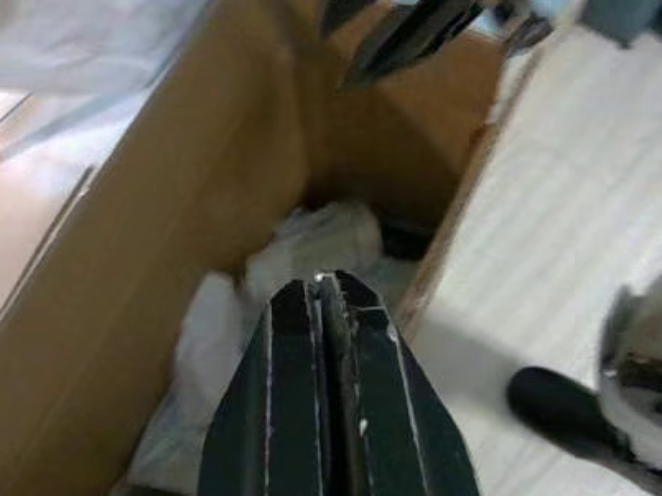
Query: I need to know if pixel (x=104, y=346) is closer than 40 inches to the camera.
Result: yes
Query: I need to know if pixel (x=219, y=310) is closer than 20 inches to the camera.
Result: no
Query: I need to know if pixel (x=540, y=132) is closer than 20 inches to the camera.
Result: no
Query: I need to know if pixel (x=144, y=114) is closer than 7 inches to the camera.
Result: no
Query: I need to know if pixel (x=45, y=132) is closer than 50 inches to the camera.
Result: yes
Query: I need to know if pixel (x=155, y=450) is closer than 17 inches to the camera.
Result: no
